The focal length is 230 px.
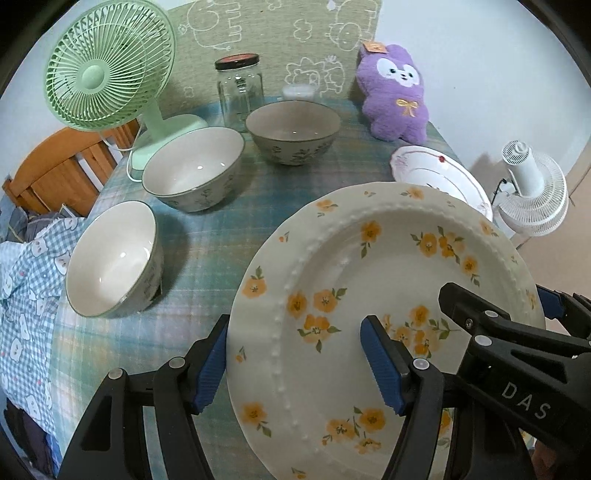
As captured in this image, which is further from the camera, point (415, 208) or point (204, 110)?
point (204, 110)

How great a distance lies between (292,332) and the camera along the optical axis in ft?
0.350

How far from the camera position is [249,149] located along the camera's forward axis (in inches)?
12.77

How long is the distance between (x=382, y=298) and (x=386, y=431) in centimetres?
8.2

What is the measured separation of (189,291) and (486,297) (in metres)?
0.261

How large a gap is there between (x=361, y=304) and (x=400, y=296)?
0.027 metres

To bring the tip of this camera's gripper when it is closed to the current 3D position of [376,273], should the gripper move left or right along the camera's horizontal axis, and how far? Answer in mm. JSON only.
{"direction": "right", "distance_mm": 49}

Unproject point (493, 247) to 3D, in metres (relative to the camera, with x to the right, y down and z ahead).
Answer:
(0.133, -0.007, 0.112)

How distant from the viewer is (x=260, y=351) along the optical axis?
0.311 ft

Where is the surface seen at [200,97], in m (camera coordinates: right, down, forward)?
(-0.219, -0.359, 0.380)

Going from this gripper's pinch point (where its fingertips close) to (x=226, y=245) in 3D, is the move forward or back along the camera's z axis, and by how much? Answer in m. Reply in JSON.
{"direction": "forward", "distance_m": 0.110}

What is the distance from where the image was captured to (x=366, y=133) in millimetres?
357

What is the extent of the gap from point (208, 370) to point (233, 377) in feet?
0.059

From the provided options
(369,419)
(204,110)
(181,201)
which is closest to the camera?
(369,419)

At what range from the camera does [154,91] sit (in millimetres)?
202

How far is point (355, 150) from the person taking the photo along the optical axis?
1.072 feet

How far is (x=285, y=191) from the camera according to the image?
0.279 meters

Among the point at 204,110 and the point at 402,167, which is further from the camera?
the point at 204,110

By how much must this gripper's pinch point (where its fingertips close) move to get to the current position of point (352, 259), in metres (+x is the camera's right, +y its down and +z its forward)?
(0.032, -0.033, 0.002)

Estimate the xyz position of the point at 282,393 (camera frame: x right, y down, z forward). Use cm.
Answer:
(-0.7, 5.9, 8.6)

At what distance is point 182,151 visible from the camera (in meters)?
0.242

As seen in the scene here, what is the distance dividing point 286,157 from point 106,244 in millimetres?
233

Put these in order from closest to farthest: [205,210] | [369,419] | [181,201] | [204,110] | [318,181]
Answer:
[369,419] < [181,201] < [205,210] < [318,181] < [204,110]

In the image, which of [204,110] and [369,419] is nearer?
[369,419]

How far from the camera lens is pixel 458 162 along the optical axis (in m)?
0.341

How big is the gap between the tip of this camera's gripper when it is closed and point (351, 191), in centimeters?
8.5
